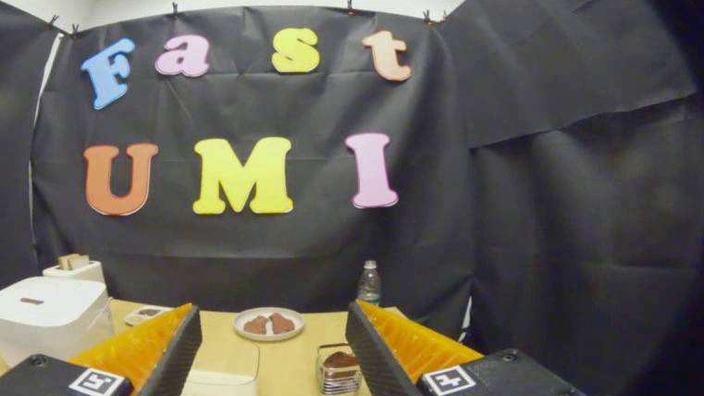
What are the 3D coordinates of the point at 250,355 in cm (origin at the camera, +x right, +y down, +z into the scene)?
(-20.1, 40.9, 55.6)

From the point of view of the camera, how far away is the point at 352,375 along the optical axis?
428 millimetres

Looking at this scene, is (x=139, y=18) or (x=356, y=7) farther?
(x=356, y=7)

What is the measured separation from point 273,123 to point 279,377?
91.5 centimetres

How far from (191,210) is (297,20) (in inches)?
39.87

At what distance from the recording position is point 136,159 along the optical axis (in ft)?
2.797

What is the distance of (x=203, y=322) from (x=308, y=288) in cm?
39.3

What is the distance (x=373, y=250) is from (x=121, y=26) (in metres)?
1.542

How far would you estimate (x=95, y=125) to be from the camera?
2.595ft

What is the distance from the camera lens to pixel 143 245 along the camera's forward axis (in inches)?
33.04

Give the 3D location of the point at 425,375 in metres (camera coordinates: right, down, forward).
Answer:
(0.029, 0.064, 0.079)

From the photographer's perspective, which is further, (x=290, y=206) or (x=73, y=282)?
(x=290, y=206)

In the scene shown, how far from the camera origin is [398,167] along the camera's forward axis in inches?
43.76

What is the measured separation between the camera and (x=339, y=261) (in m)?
1.035

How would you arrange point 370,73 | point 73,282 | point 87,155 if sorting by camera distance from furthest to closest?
point 370,73
point 87,155
point 73,282

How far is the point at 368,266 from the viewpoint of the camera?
77.4cm

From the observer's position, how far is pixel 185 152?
919 millimetres

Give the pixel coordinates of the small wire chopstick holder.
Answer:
(339, 374)
